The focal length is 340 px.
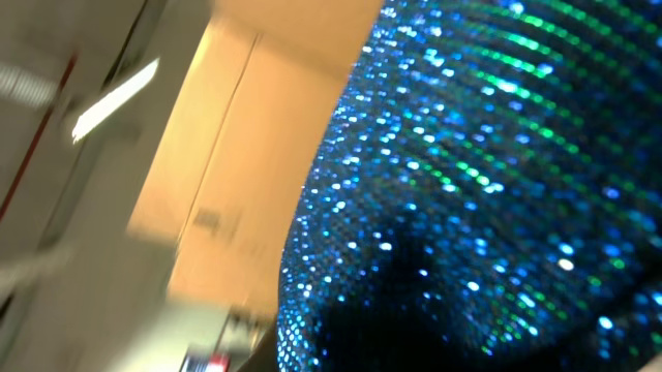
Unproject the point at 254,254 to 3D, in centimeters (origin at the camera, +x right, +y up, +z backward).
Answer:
(-22.1, -21.2, -101.4)

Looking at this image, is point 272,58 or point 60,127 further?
point 60,127

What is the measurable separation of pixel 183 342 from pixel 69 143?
1603 mm

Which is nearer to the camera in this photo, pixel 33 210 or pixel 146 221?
pixel 146 221

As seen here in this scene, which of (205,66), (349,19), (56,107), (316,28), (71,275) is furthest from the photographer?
(71,275)

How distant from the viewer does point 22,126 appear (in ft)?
6.607

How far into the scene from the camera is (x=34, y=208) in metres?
2.133

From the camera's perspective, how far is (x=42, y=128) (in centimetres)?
210.2

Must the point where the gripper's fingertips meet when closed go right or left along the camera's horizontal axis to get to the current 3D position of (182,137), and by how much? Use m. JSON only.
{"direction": "left", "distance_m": 0.418}

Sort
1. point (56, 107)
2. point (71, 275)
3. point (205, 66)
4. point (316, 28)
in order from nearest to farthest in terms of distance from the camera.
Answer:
1. point (316, 28)
2. point (205, 66)
3. point (56, 107)
4. point (71, 275)

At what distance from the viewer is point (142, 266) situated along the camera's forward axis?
2.414 m

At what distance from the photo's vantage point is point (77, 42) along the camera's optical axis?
2061 millimetres

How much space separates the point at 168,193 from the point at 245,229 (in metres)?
0.241

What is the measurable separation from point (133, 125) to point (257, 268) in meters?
1.862

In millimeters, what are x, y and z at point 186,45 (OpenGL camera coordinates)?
(-1008, 990, -2379)

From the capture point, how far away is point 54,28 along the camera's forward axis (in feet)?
6.553

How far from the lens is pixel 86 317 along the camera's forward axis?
2.347m

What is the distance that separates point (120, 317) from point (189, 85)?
2197mm

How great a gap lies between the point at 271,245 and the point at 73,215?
2.006 metres

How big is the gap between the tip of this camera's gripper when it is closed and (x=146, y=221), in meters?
0.979

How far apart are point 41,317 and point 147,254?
78.0cm

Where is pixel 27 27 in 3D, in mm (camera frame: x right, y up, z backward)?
(-1752, 918, -1942)

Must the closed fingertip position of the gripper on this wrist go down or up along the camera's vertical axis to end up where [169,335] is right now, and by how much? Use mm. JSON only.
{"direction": "down", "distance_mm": 1084}

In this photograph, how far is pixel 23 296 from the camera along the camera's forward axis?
2233 millimetres

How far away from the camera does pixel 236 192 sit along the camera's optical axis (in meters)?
0.998

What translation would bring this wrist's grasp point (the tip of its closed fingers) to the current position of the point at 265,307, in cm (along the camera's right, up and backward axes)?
(-19.1, -34.0, -92.7)

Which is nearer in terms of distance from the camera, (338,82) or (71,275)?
(338,82)
